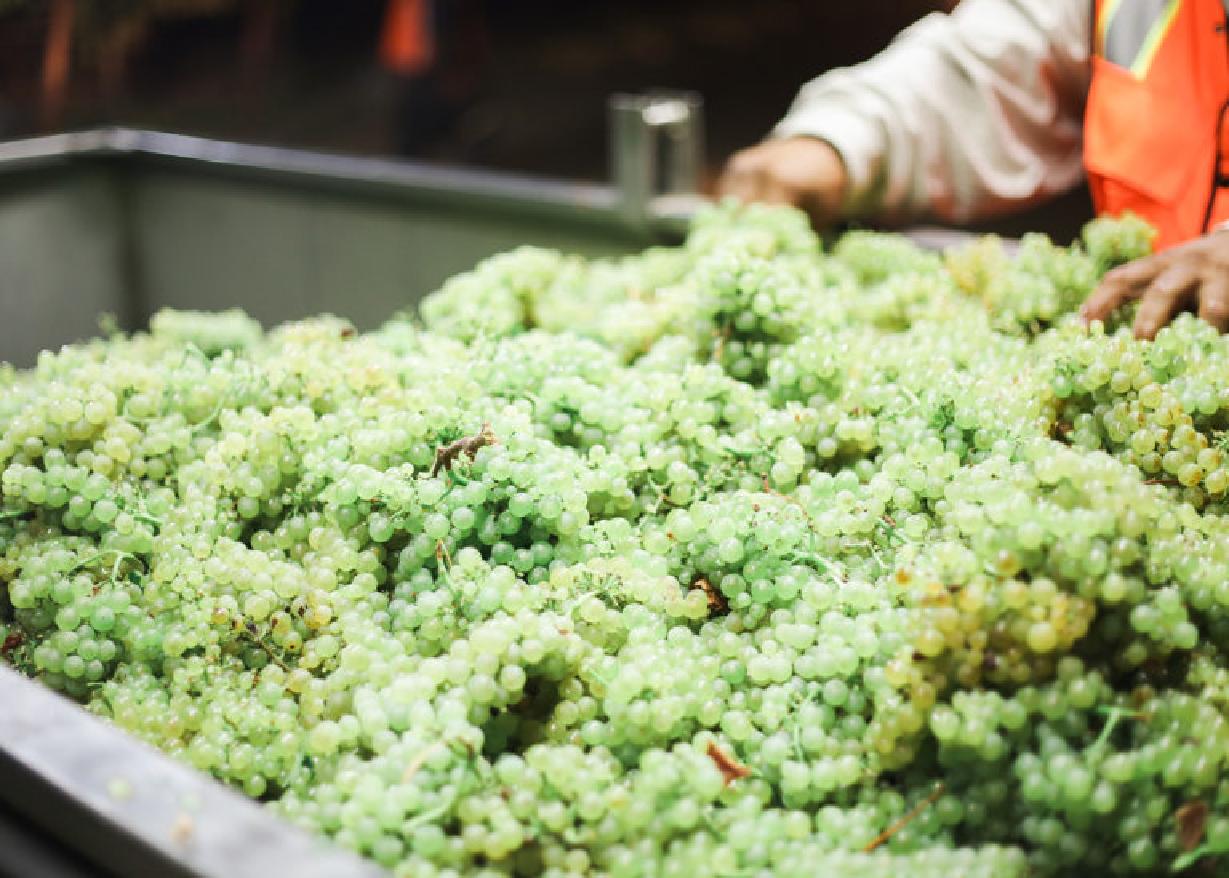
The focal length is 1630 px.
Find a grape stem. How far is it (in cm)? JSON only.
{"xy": [906, 819], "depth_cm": 84.6}
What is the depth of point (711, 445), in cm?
99.3
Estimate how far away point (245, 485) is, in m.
0.970
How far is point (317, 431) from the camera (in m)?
0.982
